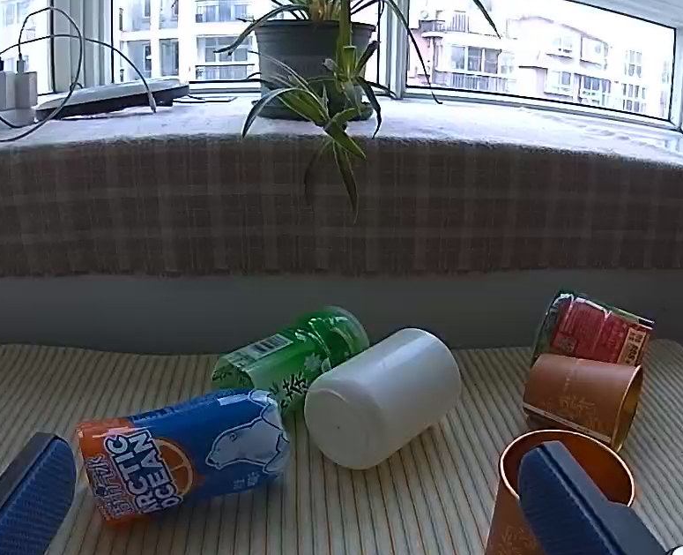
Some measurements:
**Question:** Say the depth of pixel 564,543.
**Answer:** 8.6 centimeters.

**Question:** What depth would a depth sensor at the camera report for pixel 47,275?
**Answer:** 48.7 centimeters.

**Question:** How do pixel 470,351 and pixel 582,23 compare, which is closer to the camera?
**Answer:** Pixel 470,351.

